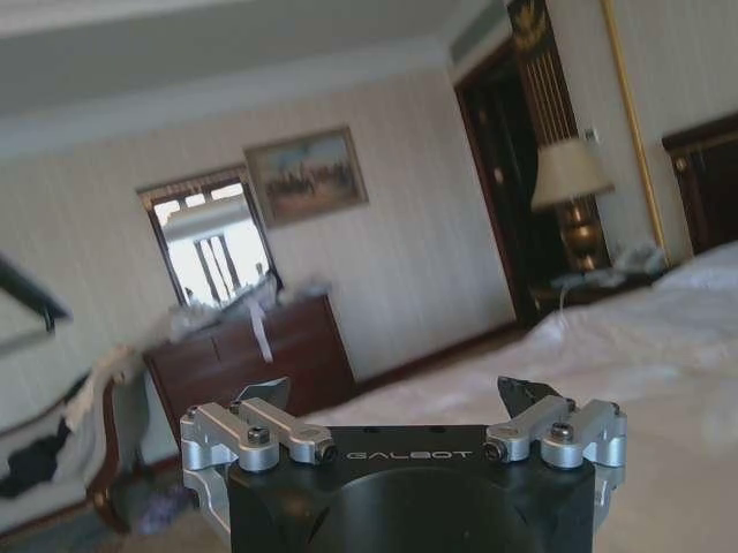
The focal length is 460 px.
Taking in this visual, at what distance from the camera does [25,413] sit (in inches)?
116.46

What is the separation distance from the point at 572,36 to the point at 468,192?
1491mm

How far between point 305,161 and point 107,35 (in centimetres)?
144.9

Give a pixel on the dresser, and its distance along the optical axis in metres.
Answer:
(248, 358), 2.861 metres

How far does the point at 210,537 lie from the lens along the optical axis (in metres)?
2.16

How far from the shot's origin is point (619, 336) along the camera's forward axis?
1.39 m

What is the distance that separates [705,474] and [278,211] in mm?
3015

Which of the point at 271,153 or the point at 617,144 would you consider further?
the point at 271,153

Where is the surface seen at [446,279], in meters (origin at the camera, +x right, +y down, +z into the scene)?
(0.625, -0.023, 3.764)

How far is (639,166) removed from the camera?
233.0 centimetres

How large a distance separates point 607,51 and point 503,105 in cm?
135.8

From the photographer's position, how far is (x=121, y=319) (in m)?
3.11

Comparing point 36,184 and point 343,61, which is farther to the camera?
point 343,61

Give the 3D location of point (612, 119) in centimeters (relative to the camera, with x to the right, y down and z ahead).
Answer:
(128.1, -86.5, 239.4)

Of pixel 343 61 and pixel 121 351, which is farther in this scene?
pixel 343 61

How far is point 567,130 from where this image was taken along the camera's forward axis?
2698mm

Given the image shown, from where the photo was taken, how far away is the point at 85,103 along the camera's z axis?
9.611 ft

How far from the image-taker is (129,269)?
10.214 feet
